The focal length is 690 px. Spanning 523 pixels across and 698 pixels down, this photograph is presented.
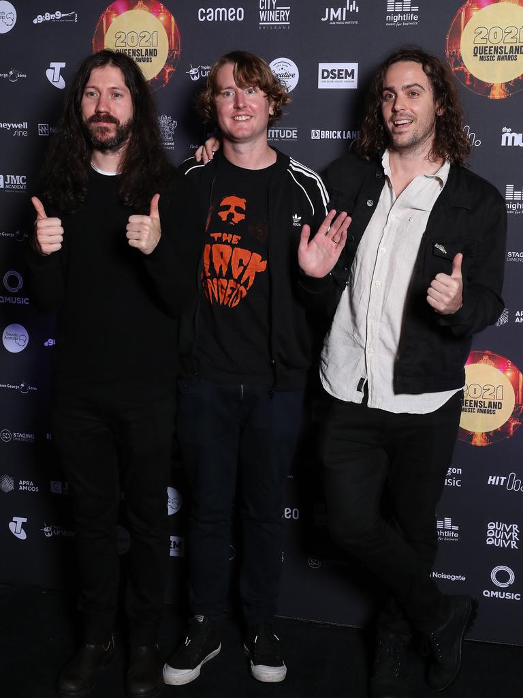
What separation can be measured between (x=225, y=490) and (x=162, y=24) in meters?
1.67

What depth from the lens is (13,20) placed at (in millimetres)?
2604

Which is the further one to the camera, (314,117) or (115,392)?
(314,117)

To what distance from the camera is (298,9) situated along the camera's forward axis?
238 centimetres

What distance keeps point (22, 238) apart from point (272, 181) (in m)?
1.13

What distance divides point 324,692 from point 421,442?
912 mm

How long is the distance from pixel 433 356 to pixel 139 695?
1422mm

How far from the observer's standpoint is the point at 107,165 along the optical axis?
2090 millimetres

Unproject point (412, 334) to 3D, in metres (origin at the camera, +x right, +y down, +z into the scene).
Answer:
(0.45, -0.04, 2.06)

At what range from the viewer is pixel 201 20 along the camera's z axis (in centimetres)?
247

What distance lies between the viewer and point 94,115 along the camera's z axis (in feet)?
6.71

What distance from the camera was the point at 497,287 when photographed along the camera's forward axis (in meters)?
2.08

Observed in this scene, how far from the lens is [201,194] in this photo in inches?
86.1

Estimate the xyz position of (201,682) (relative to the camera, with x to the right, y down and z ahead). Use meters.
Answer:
(-0.20, 1.12, 2.33)

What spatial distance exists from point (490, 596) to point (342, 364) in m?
1.16

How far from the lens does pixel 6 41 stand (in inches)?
103

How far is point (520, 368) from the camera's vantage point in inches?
96.7

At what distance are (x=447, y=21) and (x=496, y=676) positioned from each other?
2.22 meters

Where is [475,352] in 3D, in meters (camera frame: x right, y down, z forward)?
(0.77, 0.01, 2.48)

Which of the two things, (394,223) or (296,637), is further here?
(296,637)
